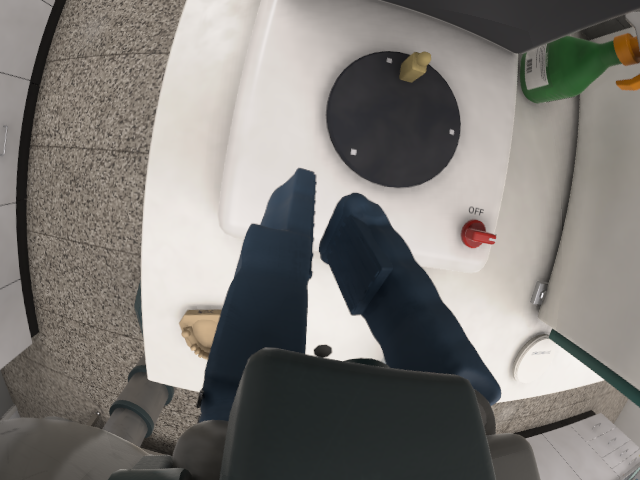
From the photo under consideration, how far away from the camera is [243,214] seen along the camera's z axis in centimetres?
25.5

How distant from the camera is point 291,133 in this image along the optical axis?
9.60 inches

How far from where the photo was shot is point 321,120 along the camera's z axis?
243 millimetres

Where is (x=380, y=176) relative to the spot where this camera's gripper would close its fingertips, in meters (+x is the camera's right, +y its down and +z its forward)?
(0.055, -0.033, 0.094)

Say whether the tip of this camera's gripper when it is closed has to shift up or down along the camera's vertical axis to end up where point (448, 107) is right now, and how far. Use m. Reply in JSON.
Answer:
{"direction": "up", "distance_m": 0.096}

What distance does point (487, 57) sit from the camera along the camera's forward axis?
0.239m

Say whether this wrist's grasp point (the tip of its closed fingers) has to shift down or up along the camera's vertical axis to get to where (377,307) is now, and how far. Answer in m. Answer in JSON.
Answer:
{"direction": "down", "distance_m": 0.044}

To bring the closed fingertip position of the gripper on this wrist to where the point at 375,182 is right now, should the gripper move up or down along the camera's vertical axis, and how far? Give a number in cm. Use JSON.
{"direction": "up", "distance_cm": 2.8}

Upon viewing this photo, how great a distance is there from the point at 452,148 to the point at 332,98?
11.1 centimetres

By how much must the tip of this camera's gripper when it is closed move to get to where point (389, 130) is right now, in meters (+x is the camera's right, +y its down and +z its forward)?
(0.063, -0.070, 0.087)

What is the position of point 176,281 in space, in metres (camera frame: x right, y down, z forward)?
(-0.174, 0.050, 0.344)

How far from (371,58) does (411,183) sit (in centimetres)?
11.1

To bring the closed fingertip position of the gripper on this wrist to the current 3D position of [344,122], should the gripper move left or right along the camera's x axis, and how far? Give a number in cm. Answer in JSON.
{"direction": "right", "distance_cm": 2.5}

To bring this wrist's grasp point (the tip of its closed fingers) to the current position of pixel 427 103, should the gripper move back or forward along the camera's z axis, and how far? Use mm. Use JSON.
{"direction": "forward", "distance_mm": 84}

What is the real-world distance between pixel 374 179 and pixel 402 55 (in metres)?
0.112

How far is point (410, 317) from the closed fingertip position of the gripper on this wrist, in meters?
0.078

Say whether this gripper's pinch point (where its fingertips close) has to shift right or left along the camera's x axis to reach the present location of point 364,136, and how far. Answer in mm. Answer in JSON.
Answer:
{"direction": "right", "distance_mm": 42}

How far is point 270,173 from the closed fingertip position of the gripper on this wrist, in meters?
0.112

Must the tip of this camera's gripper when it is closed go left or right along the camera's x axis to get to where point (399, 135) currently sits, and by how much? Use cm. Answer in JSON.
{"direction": "right", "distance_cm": 7.1}

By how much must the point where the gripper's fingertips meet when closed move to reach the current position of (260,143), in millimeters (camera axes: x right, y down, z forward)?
(-43, -61, 94)
